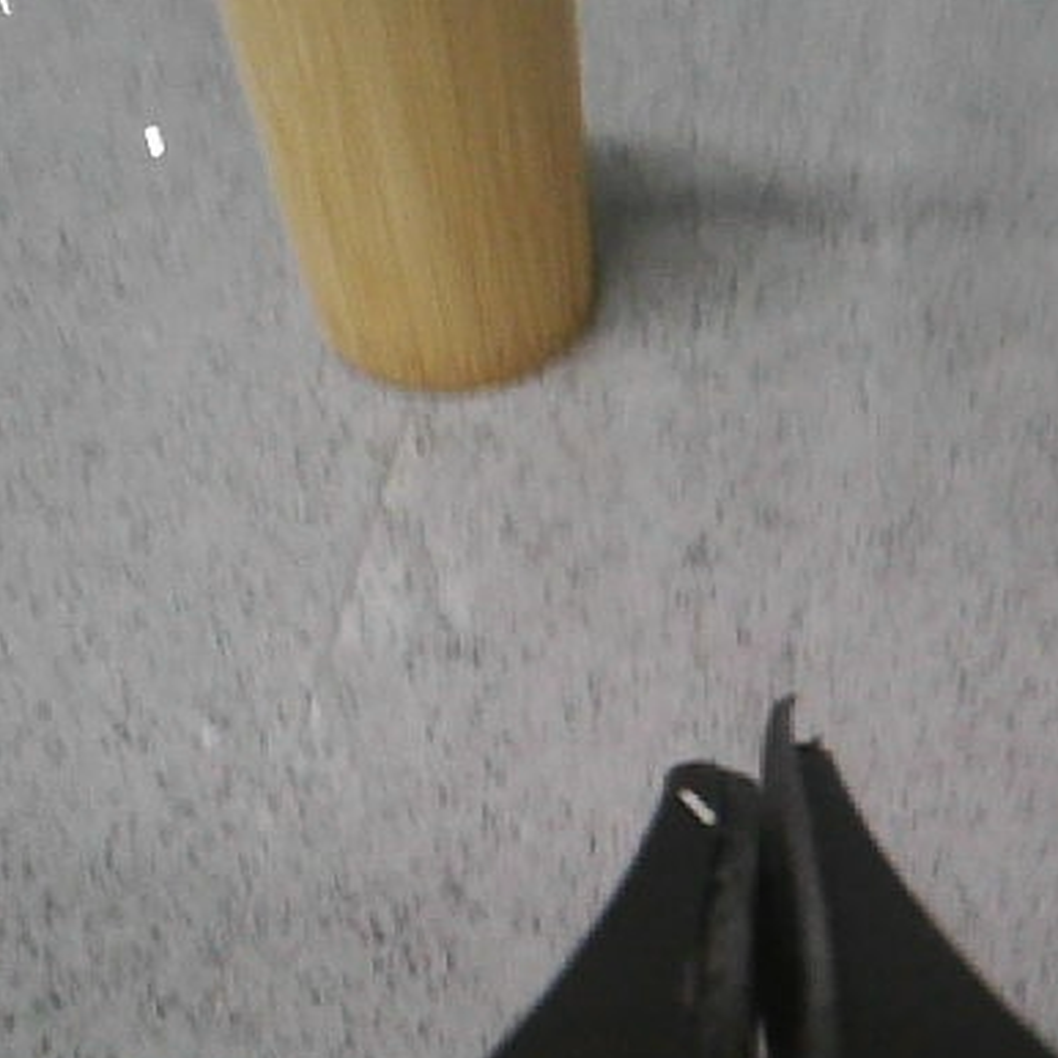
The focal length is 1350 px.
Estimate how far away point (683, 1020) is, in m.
0.07
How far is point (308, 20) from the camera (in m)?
0.28
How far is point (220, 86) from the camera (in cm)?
46.0
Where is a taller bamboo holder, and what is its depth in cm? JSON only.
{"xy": [404, 50], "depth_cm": 28.7}
